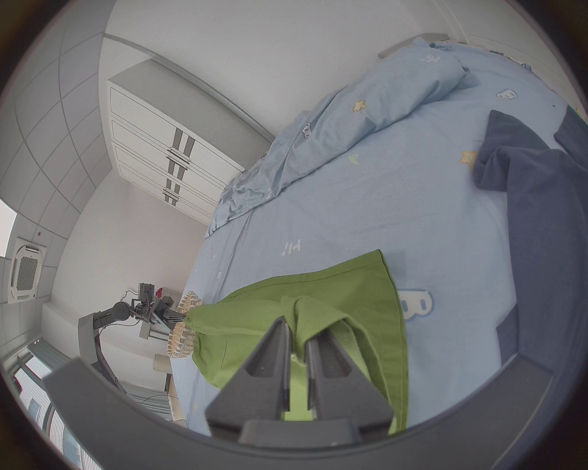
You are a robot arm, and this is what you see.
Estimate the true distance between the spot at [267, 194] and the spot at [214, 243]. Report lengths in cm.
55.8 cm.
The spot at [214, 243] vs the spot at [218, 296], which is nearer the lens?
The spot at [218, 296].
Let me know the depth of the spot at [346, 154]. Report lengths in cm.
34.0 cm.
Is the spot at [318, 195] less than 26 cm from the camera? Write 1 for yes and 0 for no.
0
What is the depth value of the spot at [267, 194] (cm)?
54.8 cm.
